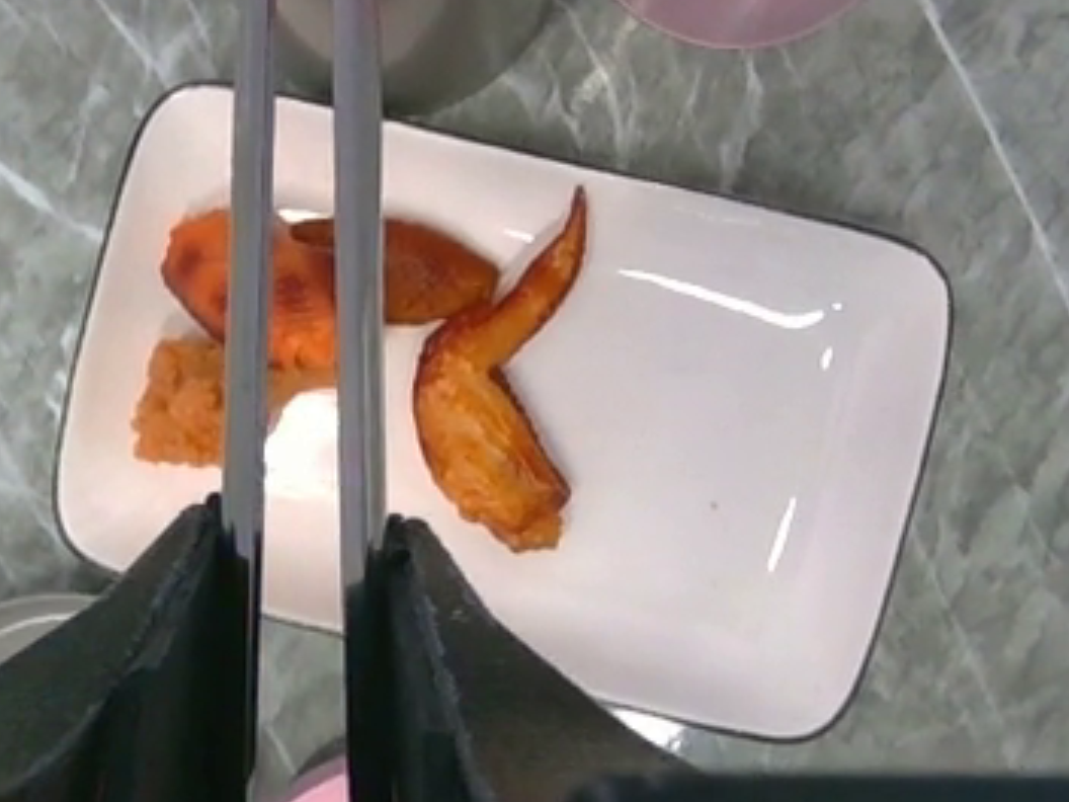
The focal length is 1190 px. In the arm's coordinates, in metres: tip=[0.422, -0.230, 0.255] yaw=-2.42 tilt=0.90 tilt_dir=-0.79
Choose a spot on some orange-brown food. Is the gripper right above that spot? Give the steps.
Orange-brown food: at (490, 463)
Where the gripper would land: (399, 466)
Error right in the image: about 0.027 m
Error up in the image: about 0.002 m
Image right, in the arm's axes = (cos(yaw), sin(yaw)) = (cos(-2.42), sin(-2.42)) = (-0.751, -0.661)
Image up, in the arm's axes = (-sin(yaw), cos(yaw)) = (0.661, -0.751)
Move = error right * image right + error up * image up = 0.027 * (-0.751, -0.661) + 0.002 * (0.661, -0.751) = (-0.019, -0.019) m
Target = tip + move = (0.422, -0.230) + (-0.019, -0.019) = (0.403, -0.249) m
Length of the move = sqrt((-0.019)^2 + (-0.019)^2) = 0.027 m
Lined up (within 0.02 m)? 0.027 >= 0.02, so no
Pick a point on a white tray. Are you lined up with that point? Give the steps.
White tray: at (733, 387)
Where the gripper would land: (399, 466)
Error right in the image: about 0.103 m
Error up in the image: about 0.026 m
Image right, in the arm's axes = (cos(yaw), sin(yaw)) = (cos(-2.42), sin(-2.42)) = (-0.751, -0.661)
Image up, in the arm's axes = (-sin(yaw), cos(yaw)) = (0.661, -0.751)
Move = error right * image right + error up * image up = 0.103 * (-0.751, -0.661) + 0.026 * (0.661, -0.751) = (-0.060, -0.088) m
Target = tip + move = (0.422, -0.230) + (-0.060, -0.088) = (0.362, -0.318) m
Length of the move = sqrt((-0.060)^2 + (-0.088)^2) = 0.107 m
Lined up (within 0.02 m)? 0.107 >= 0.02, so no
